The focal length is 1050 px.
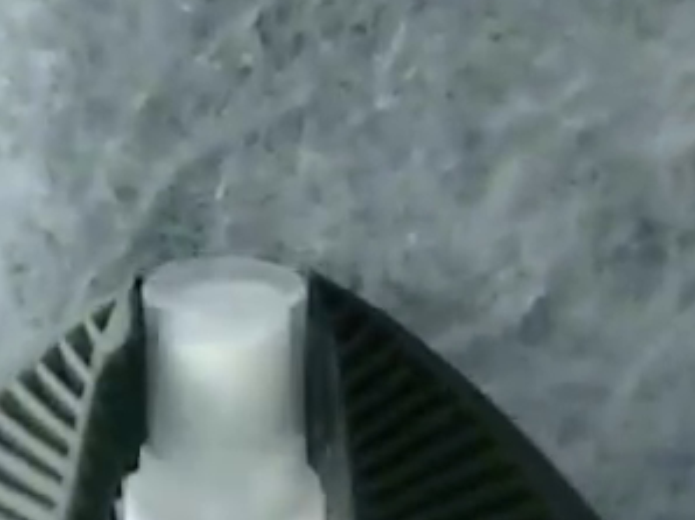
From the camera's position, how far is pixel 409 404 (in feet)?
0.362

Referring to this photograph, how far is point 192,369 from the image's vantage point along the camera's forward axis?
0.120 meters

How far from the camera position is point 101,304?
0.124 metres

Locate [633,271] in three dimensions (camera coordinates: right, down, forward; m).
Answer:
(0.035, 0.001, 0.132)

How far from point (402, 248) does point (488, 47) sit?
26mm

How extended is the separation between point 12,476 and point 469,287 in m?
0.060

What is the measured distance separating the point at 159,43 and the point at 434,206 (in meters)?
0.038

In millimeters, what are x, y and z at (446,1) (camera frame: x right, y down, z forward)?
(12, -30, 122)

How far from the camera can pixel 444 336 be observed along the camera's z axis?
0.433 feet

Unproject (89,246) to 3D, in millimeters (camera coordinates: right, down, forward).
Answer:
(-31, -2, 126)

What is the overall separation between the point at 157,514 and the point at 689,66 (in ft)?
0.269

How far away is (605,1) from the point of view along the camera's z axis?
0.124 m

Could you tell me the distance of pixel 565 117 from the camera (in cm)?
12.7

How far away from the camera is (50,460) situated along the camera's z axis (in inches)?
3.86

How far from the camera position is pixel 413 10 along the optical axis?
0.401 feet

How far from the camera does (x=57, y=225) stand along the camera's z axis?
0.410 ft

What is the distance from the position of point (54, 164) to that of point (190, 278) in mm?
21

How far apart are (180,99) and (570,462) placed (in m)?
0.067
